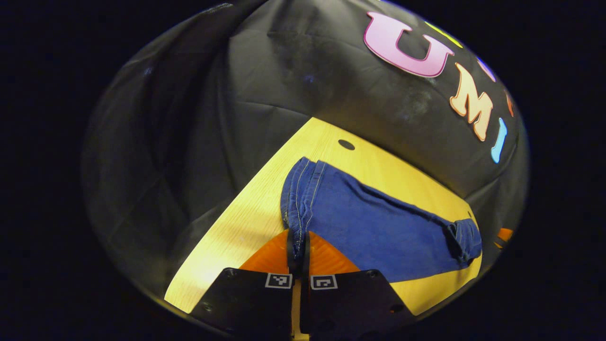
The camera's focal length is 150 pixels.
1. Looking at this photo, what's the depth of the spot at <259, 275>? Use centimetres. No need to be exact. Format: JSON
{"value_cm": 6}
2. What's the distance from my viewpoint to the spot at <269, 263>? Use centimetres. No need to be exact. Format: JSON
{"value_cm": 8}
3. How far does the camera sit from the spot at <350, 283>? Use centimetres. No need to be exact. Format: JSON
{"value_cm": 5}
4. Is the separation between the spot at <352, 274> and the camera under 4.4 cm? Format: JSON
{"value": false}
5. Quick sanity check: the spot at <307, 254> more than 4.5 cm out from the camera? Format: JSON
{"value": true}
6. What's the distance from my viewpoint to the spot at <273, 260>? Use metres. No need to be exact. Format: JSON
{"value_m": 0.08}
